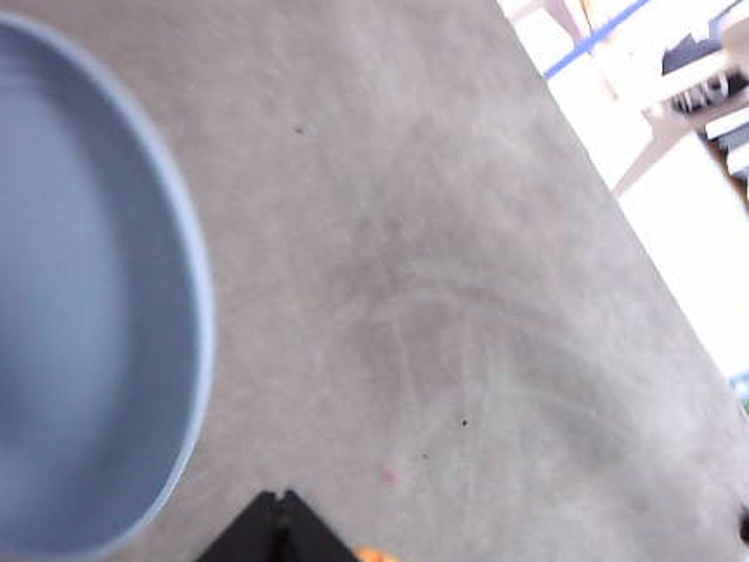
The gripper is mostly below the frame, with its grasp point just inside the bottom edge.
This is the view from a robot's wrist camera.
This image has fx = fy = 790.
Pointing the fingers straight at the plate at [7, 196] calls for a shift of 0.109 metres to the left and 0.021 metres up.
